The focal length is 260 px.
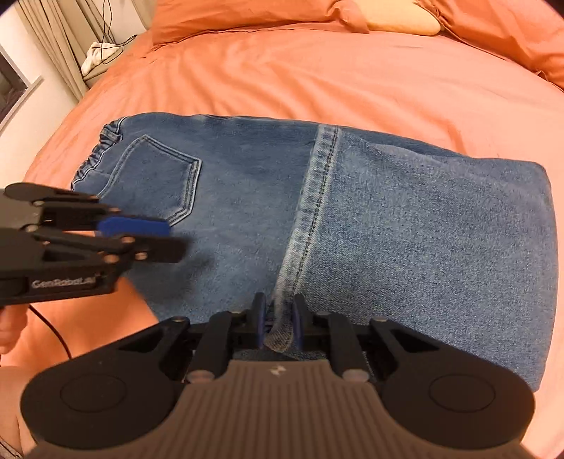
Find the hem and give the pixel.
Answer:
[282,332]

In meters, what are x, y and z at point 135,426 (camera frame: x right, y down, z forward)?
(-0.030, 0.038, 0.037)

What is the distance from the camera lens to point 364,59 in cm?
32.8

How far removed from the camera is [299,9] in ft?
1.381

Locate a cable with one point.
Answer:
(104,23)

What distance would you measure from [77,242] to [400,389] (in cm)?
14.5

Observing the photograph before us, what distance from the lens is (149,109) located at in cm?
39.7

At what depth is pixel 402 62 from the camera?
0.311 m

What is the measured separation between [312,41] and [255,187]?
1.119ft

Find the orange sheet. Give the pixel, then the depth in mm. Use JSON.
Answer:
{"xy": [317, 78], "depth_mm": 322}

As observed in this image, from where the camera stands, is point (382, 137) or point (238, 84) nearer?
point (382, 137)

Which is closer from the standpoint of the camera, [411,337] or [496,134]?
[411,337]

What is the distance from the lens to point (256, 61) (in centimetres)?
38.2

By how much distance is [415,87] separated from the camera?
0.917 feet

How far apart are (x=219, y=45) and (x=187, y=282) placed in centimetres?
52.1

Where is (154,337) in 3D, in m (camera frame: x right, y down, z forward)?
(-0.041, 0.032, 0.073)

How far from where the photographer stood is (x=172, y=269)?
221 millimetres

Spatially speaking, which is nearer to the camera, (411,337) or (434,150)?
(411,337)

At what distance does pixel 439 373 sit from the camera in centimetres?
5.1

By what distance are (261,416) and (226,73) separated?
1.547 feet

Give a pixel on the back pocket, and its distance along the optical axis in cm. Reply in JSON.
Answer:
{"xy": [162, 177], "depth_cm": 29.1}
